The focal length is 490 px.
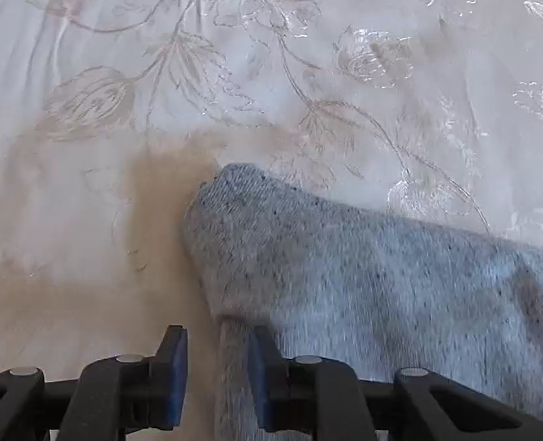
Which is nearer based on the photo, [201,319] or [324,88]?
[201,319]

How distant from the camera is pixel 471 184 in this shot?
23.4 cm

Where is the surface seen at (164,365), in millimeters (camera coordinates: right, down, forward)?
(-24, 33, 103)

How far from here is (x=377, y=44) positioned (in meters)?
0.263

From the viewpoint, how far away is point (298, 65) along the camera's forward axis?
24.1 cm

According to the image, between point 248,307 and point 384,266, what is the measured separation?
0.172 feet

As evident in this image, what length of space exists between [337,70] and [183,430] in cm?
18.9

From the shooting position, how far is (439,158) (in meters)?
0.236

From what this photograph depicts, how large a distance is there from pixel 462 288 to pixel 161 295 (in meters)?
0.117

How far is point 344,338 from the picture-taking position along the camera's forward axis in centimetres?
16.2

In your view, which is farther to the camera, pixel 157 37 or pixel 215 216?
pixel 157 37

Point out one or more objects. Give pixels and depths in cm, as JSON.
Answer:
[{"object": "floral embroidered bedspread", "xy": [148, 28], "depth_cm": 23.0}, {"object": "pants", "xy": [409, 293], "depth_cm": 17.4}]

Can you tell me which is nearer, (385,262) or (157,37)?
(385,262)

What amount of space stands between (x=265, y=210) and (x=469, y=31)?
22.2 centimetres

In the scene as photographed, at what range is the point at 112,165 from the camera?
19.2cm

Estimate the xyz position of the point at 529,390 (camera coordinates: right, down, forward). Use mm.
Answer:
(109, 68, 171)

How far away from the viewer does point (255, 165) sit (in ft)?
0.679

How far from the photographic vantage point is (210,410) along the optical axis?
6.13 inches
